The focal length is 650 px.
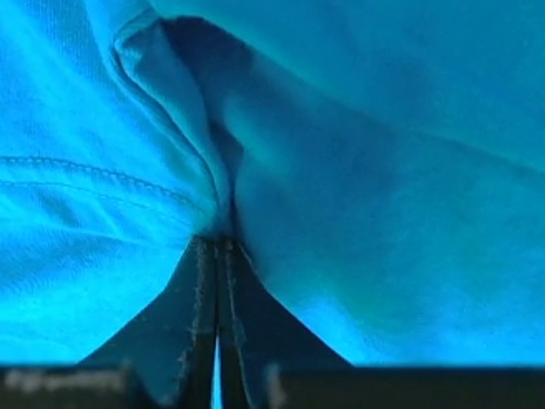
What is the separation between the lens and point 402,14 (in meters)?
0.10

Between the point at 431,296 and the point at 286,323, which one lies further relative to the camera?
the point at 431,296

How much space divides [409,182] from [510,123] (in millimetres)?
22

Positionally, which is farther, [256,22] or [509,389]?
[256,22]

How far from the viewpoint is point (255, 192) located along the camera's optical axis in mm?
135

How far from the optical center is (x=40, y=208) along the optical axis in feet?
0.51

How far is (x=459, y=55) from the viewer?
10.4 centimetres

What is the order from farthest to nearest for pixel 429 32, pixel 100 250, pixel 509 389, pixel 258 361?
pixel 100 250 > pixel 429 32 > pixel 258 361 > pixel 509 389

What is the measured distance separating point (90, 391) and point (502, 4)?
8.7 centimetres

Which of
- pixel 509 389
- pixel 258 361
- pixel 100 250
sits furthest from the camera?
pixel 100 250

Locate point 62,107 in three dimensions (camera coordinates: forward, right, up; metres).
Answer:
(0.137, -0.046, 0.021)

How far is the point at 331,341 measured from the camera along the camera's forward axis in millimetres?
154

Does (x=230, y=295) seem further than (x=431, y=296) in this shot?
No

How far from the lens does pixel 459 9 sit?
0.10 metres

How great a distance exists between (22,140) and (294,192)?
66 millimetres

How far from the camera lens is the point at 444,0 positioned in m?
0.10

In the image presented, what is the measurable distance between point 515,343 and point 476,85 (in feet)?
0.19

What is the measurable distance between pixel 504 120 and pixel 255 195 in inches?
2.01

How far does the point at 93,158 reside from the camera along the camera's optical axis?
0.469 feet

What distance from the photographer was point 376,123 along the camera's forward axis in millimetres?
116

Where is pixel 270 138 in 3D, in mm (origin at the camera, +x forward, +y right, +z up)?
(125, -1, 13)

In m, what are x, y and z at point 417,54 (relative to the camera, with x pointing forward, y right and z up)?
(0.106, 0.023, 0.024)

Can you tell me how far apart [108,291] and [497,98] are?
109 millimetres
